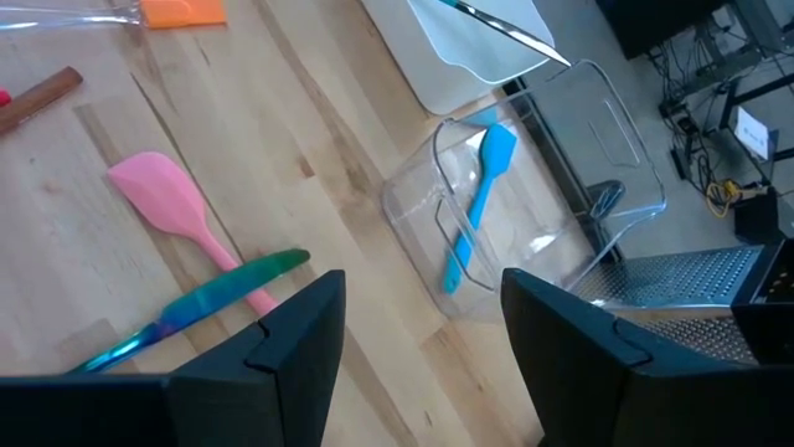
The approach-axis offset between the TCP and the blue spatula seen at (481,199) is 30.0 cm.
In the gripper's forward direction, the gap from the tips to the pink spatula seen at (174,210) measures 16.9 cm.
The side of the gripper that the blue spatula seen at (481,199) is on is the right.
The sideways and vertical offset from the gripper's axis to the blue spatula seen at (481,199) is 7.8 cm right and 7.0 cm down.
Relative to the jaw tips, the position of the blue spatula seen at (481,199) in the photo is higher.
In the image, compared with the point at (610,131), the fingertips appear lower.
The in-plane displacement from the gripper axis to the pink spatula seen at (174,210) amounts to 16.4 cm left and 3.6 cm down.
